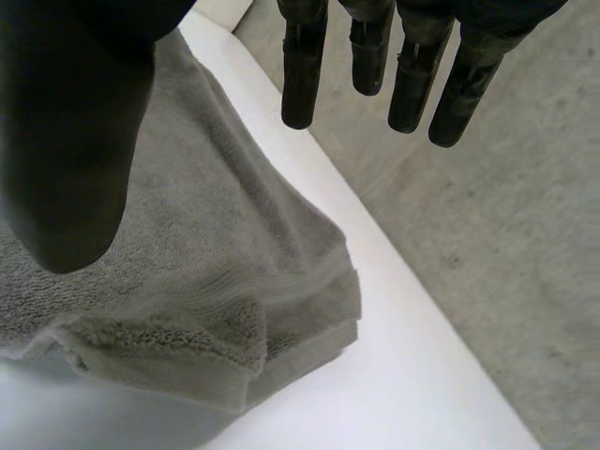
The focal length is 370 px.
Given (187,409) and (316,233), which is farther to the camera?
(316,233)

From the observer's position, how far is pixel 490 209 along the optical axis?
2.030 feet

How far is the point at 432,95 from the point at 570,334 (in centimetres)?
45.2

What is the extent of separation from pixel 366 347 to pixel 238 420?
0.676 feet

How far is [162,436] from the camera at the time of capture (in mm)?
207

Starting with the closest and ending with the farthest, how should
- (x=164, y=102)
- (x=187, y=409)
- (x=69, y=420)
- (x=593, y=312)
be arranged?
(x=69, y=420), (x=187, y=409), (x=164, y=102), (x=593, y=312)

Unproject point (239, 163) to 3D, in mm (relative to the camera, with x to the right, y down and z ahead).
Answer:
(-64, -66, 416)

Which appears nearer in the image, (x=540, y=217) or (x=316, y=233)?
(x=316, y=233)

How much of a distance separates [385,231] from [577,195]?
12.15 inches

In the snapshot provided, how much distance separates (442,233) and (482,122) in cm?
20.2

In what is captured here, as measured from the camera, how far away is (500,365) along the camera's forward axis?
0.608m

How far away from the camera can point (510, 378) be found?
0.599m

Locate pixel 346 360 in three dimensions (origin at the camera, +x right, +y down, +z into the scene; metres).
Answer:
(0.051, 0.141, 0.376)

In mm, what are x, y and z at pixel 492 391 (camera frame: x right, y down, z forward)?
(315, 272, 588)

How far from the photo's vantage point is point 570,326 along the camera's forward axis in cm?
55.4

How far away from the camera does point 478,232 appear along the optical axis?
629mm

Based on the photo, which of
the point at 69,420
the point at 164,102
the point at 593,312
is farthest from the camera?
the point at 593,312

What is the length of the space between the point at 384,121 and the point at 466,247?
0.938 ft

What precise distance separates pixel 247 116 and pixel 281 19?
38.7 cm

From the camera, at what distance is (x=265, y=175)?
0.433 meters

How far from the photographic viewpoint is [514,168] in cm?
59.9

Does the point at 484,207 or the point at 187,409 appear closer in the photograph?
the point at 187,409

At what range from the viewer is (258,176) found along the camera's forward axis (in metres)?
0.417
